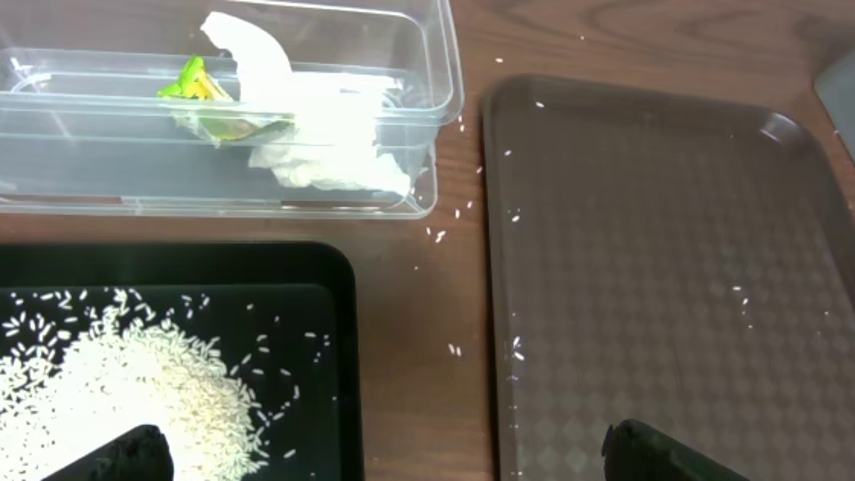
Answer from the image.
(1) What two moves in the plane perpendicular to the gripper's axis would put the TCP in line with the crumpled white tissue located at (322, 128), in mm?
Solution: 34 millimeters to the left, then 24 millimeters up
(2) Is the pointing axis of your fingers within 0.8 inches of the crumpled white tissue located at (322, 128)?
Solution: no
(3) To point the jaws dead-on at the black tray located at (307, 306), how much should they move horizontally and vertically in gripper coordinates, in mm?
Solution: 49 millimeters to the left, then 87 millimeters down
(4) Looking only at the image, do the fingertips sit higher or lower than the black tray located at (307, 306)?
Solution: lower
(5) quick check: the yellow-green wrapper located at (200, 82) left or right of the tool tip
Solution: left
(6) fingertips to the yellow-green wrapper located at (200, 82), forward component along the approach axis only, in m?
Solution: approximately 0.308 meters
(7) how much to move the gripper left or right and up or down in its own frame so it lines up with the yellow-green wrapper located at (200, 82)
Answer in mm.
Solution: 133 millimeters to the left, then 40 millimeters up
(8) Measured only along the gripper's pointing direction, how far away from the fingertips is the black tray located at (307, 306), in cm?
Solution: approximately 20.6 centimeters
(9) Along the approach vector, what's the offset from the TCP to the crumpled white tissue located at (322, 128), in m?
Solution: approximately 0.212 meters
